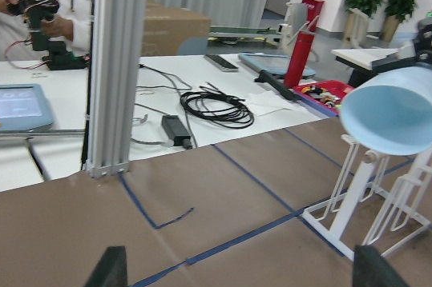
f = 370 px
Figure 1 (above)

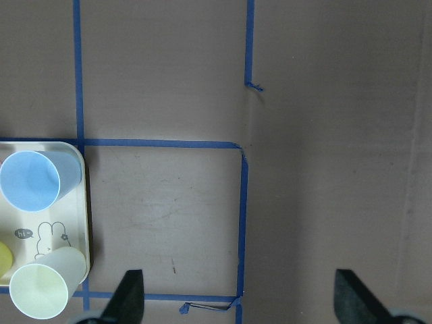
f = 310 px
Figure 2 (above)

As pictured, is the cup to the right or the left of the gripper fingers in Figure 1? right
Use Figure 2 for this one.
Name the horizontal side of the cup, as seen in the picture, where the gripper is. right
